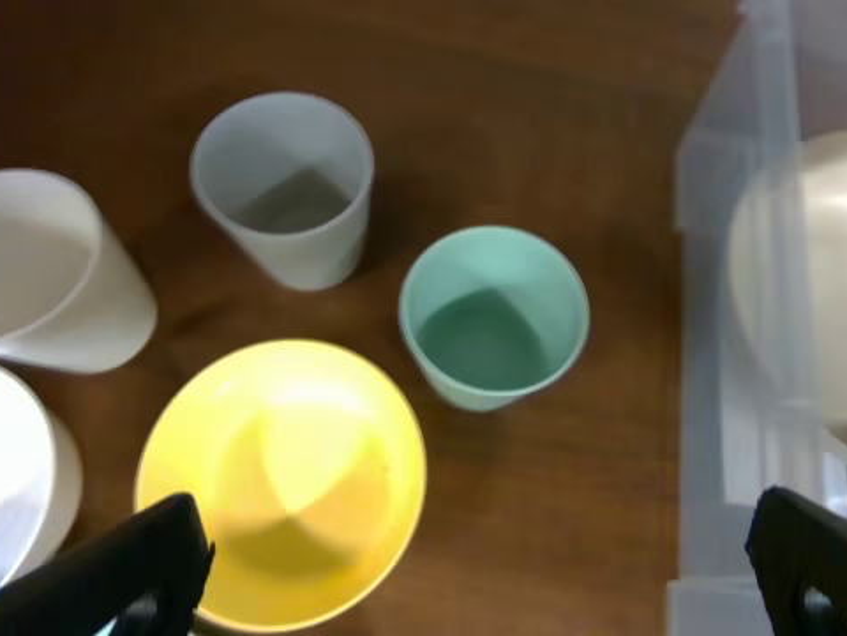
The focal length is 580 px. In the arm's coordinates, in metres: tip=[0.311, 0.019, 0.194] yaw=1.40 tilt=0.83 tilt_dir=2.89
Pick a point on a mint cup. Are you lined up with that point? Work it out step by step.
Mint cup: pixel (493, 310)
Where the gripper would land if it went straight down: (441, 535)
Offset right in the image ≈ 0.023 m
Offset up in the image ≈ 0.119 m
Image right, in the arm's axes = (cos(yaw), sin(yaw)) = (cos(1.40), sin(1.40)) = (0.170, 0.985)
Image up, in the arm's axes = (-sin(yaw), cos(yaw)) = (-0.985, 0.170)
Move = offset right * image right + offset up * image up = 0.023 * (0.170, 0.985) + 0.119 * (-0.985, 0.170) = (-0.113, 0.043) m
Target = tip + move = (0.311, 0.019) + (-0.113, 0.043) = (0.198, 0.062) m
Distance to move = sqrt((-0.113)^2 + 0.043^2) = 0.121 m
Lined up (within 0.02 m)? 0.121 >= 0.02, so no
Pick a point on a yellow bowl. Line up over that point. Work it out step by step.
Yellow bowl: pixel (284, 439)
Where the gripper would land if it went straight down: (441, 535)
Offset right in the image ≈ -0.082 m
Offset up in the image ≈ 0.046 m
Image right, in the arm's axes = (cos(yaw), sin(yaw)) = (cos(1.40), sin(1.40)) = (0.170, 0.985)
Image up, in the arm's axes = (-sin(yaw), cos(yaw)) = (-0.985, 0.170)
Move = offset right * image right + offset up * image up = -0.082 * (0.170, 0.985) + 0.046 * (-0.985, 0.170) = (-0.059, -0.073) m
Target = tip + move = (0.311, 0.019) + (-0.059, -0.073) = (0.252, -0.054) m
Distance to move = sqrt((-0.059)^2 + (-0.073)^2) = 0.094 m
Lined up already (within 0.02 m)? 0.094 >= 0.02, so no
